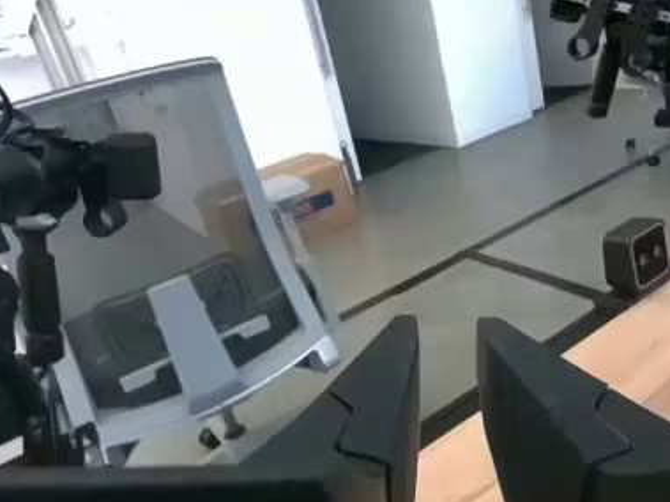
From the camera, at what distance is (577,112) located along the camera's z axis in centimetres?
430.5

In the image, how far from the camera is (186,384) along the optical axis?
1141mm

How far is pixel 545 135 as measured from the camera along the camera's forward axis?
3961mm

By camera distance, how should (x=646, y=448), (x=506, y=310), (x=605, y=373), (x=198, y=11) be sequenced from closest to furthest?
1. (x=646, y=448)
2. (x=605, y=373)
3. (x=506, y=310)
4. (x=198, y=11)

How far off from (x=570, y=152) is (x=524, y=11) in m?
1.369

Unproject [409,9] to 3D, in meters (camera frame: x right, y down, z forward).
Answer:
(0.533, -1.713, 4.025)

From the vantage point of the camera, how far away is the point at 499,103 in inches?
168.38

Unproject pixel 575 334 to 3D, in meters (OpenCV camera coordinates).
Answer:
(0.179, 0.063, 0.411)

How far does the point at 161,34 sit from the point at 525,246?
225.3 centimetres

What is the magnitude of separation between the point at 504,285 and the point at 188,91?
1567mm

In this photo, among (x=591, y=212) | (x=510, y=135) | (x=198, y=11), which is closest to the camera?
(x=591, y=212)

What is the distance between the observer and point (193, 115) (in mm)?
1060

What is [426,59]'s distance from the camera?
4113 mm

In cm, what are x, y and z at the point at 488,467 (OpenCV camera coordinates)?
(8.8, 12.4, 32.1)

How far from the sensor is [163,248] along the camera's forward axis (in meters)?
1.086

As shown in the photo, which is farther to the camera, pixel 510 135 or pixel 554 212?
pixel 510 135

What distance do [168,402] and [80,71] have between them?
2.570m

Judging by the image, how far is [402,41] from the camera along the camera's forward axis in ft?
13.777

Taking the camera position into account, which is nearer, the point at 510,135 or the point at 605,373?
the point at 605,373

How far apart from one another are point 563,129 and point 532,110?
0.541 meters

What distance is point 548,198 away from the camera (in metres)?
2.915

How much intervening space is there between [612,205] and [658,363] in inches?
100.44

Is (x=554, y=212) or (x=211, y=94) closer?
(x=211, y=94)
